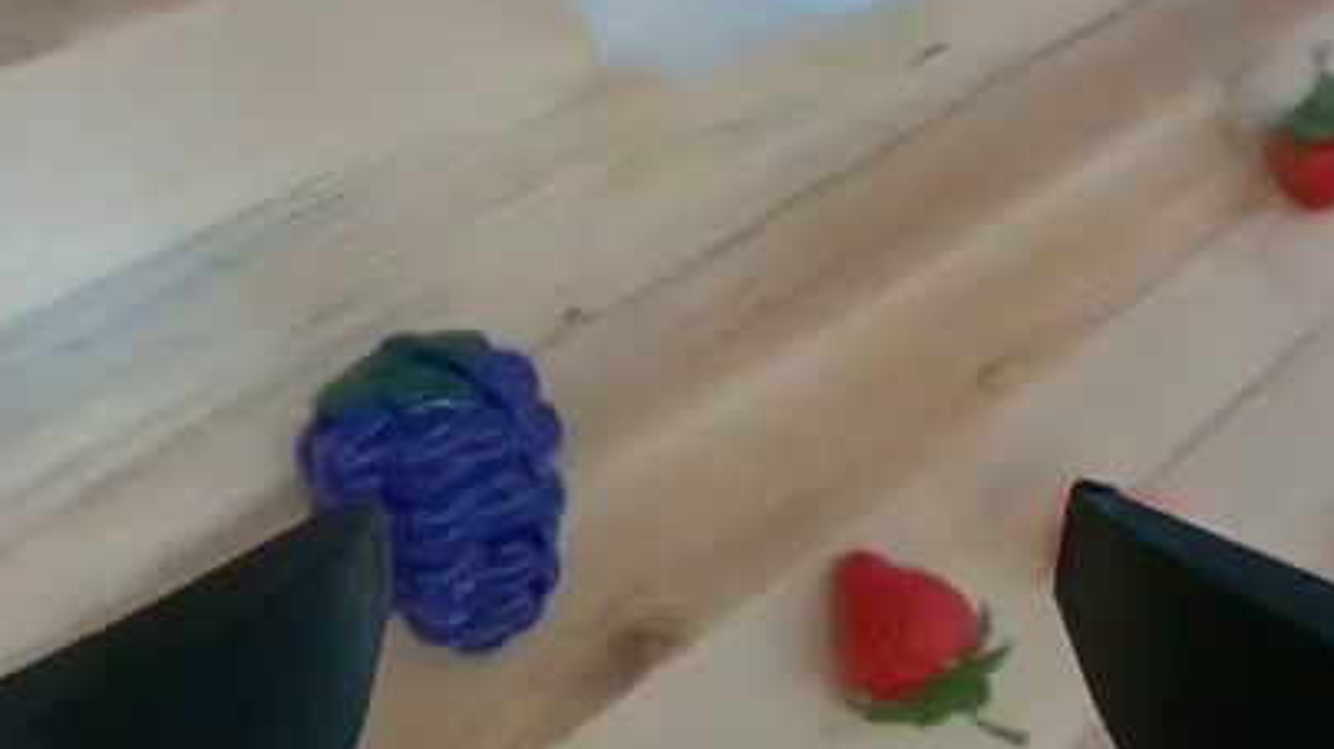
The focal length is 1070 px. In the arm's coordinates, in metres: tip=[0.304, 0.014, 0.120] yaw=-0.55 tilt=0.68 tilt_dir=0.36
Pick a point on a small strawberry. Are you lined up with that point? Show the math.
Small strawberry: at (1329, 146)
Where the gripper would land if it went straight down: (455, 537)
Offset right in the image ~ 0.281 m
Offset up in the image ~ 0.119 m
Image right, in the arm's axes = (cos(yaw), sin(yaw)) = (cos(-0.55), sin(-0.55)) = (0.853, -0.523)
Image up, in the arm's axes = (-sin(yaw), cos(yaw)) = (0.523, 0.853)
Move = offset right * image right + offset up * image up = 0.281 * (0.853, -0.523) + 0.119 * (0.523, 0.853) = (0.302, -0.045) m
Target = tip + move = (0.304, 0.014) + (0.302, -0.045) = (0.606, -0.031) m
Distance to move = sqrt(0.302**2 + (-0.045)**2) = 0.305 m
Lined up (within 0.02 m)? 0.305 >= 0.02, so no
